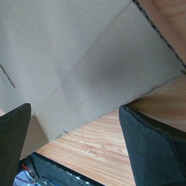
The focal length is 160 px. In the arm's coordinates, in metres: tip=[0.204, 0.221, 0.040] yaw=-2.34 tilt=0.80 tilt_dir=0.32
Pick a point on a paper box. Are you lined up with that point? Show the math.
Paper box: at (69, 50)
Going straight down, the gripper lands at: (91, 93)
Error right in the image ≈ -0.030 m
Error up in the image ≈ 0.040 m
Image right, in the arm's axes = (cos(yaw), sin(yaw)) = (cos(-2.34), sin(-2.34)) = (-0.696, -0.718)
Image up, in the arm's axes = (-sin(yaw), cos(yaw)) = (0.718, -0.696)
Move = error right × image right + error up × image up = -0.030 × (-0.696, -0.718) + 0.040 × (0.718, -0.696) = (0.050, -0.006) m
Target = tip + move = (0.204, 0.221) + (0.050, -0.006) = (0.254, 0.215) m
Length of the move = √(0.050² + (-0.006)²) = 0.050 m
Lined up (within 0.02 m)? 0.050 ≥ 0.02, so no
